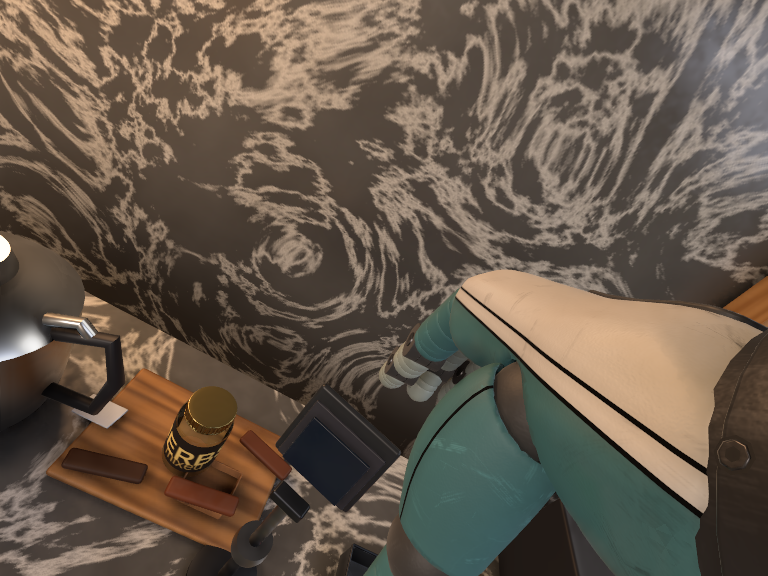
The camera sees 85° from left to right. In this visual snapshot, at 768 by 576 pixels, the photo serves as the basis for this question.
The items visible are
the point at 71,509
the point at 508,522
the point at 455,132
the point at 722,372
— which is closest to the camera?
the point at 722,372

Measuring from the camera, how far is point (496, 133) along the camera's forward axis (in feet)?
3.459

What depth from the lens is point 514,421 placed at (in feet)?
0.270

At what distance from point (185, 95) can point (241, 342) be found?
2.792 ft

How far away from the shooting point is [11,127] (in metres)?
1.256

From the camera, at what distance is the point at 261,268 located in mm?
1382

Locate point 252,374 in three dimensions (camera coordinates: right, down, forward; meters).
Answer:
(-0.521, 0.343, 1.655)

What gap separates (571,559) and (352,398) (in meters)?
0.974

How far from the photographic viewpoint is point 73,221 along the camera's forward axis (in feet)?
4.600

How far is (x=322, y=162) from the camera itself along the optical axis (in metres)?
1.163

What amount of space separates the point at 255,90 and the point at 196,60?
16.4 cm

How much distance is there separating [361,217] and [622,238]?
28.67 inches

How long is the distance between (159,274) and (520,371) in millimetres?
1601

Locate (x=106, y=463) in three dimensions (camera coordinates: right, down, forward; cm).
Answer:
(-45.2, 28.6, 68.0)

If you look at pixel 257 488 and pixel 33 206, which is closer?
pixel 257 488

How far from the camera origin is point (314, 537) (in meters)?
0.792

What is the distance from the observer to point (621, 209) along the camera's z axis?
3.620 ft

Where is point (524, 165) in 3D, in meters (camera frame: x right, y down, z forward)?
(0.365, -0.318, 1.084)

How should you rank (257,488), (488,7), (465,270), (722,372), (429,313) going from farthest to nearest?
1. (429,313)
2. (465,270)
3. (488,7)
4. (257,488)
5. (722,372)

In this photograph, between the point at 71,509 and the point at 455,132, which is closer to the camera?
the point at 71,509

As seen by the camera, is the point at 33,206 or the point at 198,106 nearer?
the point at 198,106

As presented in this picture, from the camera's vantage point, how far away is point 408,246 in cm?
125.7

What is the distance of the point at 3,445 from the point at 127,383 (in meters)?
0.198
